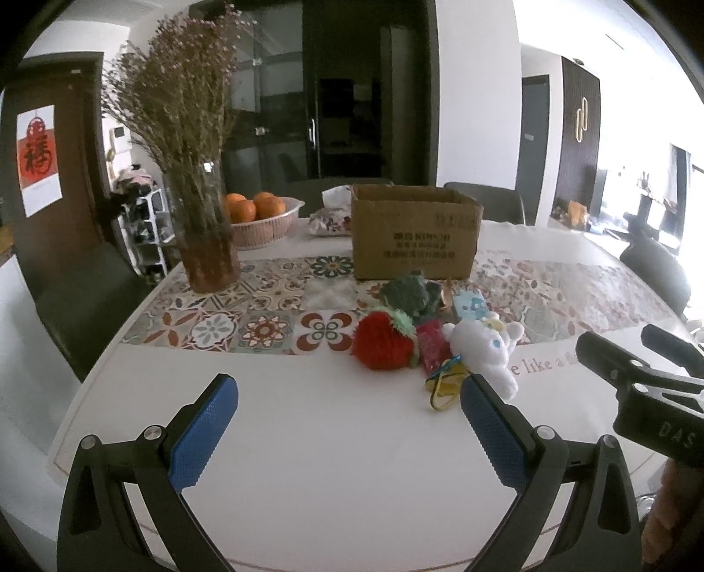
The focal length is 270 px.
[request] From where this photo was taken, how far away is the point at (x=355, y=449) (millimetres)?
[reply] Roughly 243 millimetres
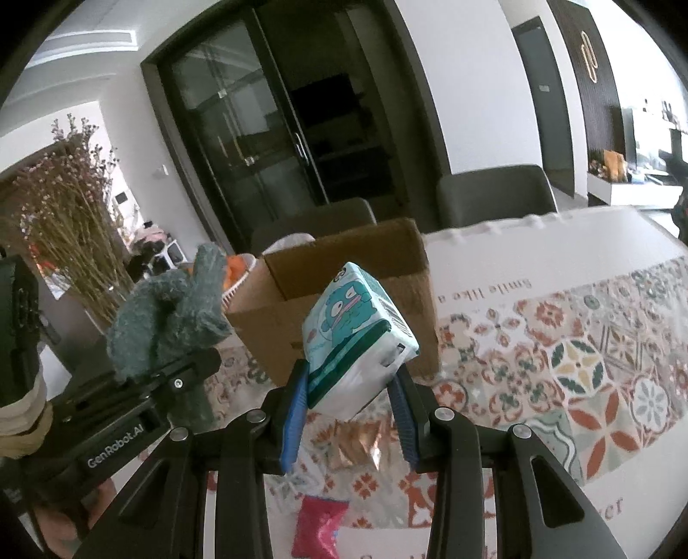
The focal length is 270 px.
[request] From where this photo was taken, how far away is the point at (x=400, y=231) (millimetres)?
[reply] Roughly 347 millimetres
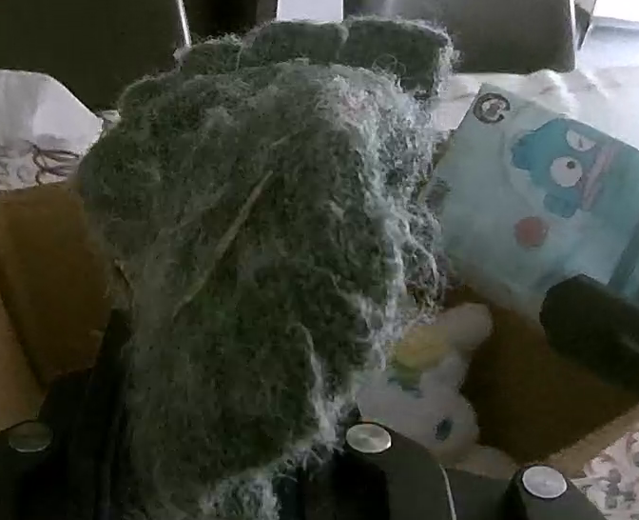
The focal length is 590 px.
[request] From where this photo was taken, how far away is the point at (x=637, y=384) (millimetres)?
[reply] Roughly 108 millimetres
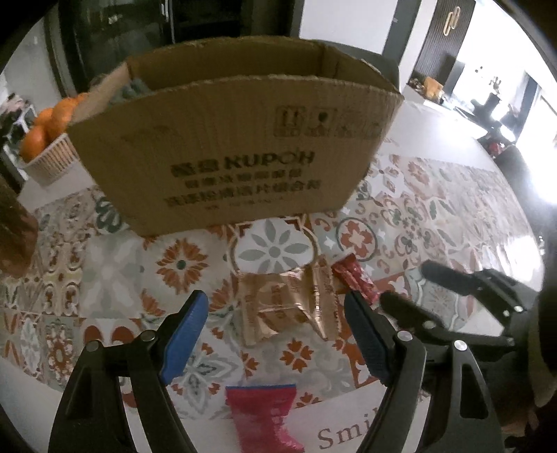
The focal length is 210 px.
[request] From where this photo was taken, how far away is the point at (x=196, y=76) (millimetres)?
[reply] Roughly 176 millimetres
